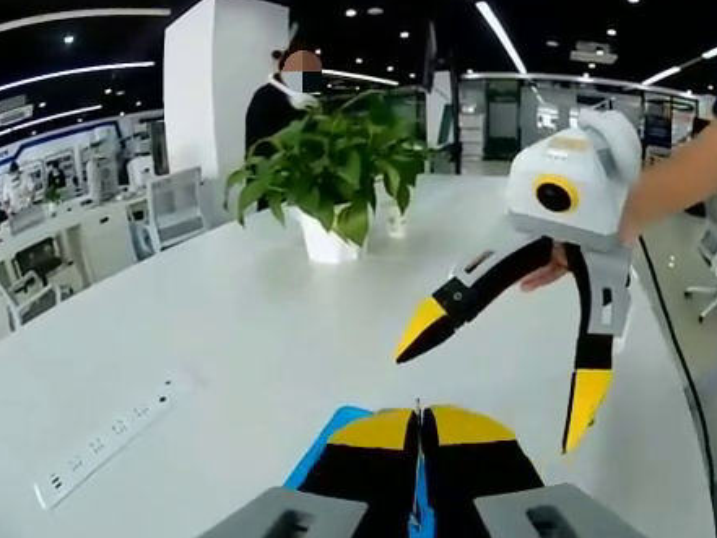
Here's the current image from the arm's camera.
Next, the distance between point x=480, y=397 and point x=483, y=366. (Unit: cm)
5.2 centimetres

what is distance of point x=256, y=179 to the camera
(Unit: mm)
594 millimetres

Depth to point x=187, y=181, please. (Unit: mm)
2235 millimetres

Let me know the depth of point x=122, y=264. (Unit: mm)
2060 millimetres

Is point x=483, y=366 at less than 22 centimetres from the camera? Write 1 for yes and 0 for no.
0

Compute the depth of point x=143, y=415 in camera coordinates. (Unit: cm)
33.1 centimetres

